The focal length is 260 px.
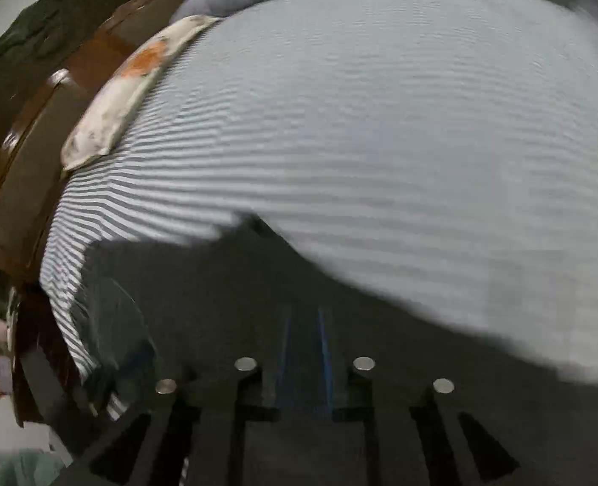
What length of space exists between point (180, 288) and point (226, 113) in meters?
0.255

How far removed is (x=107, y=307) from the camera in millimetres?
276

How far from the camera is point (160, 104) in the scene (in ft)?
1.566

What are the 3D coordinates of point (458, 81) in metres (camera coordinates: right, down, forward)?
(0.184, -0.188, 0.216)

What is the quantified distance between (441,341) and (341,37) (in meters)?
0.440

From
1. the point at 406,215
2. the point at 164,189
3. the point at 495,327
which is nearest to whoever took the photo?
the point at 495,327

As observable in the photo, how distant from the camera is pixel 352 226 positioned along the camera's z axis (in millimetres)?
209

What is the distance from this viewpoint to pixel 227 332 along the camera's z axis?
0.208 meters

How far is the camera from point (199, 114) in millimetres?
371

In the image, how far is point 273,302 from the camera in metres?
0.203

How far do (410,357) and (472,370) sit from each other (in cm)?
5.0

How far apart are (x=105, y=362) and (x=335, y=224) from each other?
0.348 m

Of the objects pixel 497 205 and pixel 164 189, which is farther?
pixel 164 189

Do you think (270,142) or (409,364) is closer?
(409,364)

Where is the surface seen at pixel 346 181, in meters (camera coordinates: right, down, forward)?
(0.042, -0.055, 0.225)

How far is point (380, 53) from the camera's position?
0.902ft

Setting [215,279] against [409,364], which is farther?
[215,279]

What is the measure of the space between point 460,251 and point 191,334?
0.241 metres

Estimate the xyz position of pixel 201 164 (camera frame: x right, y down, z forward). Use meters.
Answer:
(-0.127, -0.102, 0.313)

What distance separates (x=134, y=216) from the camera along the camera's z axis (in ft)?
1.118

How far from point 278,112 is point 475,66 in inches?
10.50

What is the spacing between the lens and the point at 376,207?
8.13 inches

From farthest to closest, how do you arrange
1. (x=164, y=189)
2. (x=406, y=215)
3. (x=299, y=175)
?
(x=164, y=189), (x=299, y=175), (x=406, y=215)
